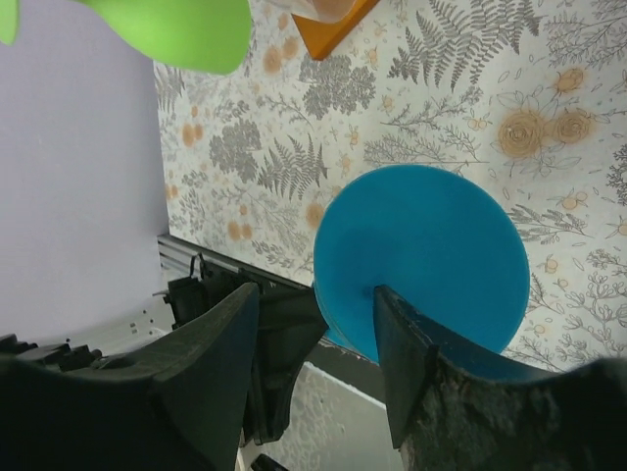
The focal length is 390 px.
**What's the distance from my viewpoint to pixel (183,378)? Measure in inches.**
2.6in

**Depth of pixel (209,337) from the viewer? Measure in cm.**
8.9cm

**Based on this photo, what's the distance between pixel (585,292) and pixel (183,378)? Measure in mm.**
397mm

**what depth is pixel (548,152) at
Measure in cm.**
35.0cm

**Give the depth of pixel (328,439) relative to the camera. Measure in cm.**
64.8cm

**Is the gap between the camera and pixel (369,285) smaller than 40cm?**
yep

